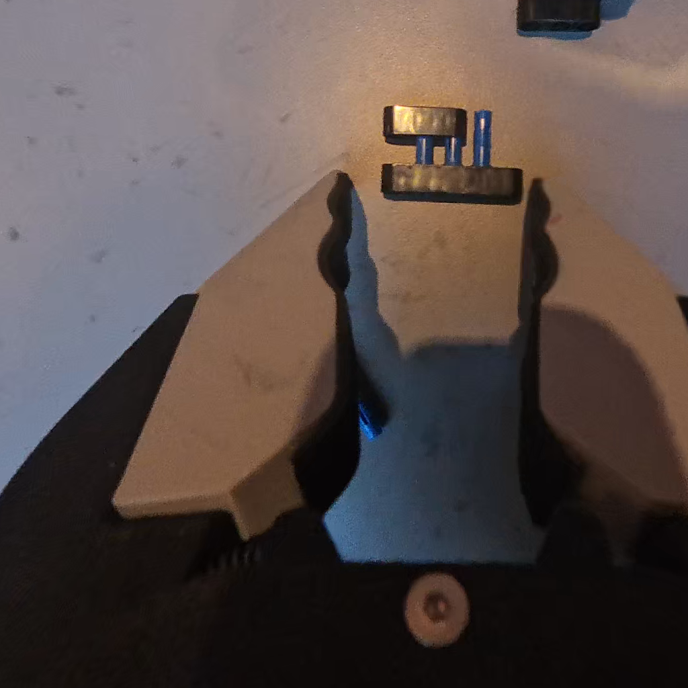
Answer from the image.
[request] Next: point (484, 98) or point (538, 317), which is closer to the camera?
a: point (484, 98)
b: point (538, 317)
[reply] b: point (538, 317)
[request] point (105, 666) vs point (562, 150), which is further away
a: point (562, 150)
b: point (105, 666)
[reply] a: point (562, 150)
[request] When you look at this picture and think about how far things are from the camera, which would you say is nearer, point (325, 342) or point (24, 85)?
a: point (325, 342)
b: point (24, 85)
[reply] a: point (325, 342)
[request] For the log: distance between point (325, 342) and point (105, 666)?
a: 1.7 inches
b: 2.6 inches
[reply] a: 1.7 inches
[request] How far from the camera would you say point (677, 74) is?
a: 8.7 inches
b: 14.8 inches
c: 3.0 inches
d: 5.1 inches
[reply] d: 5.1 inches
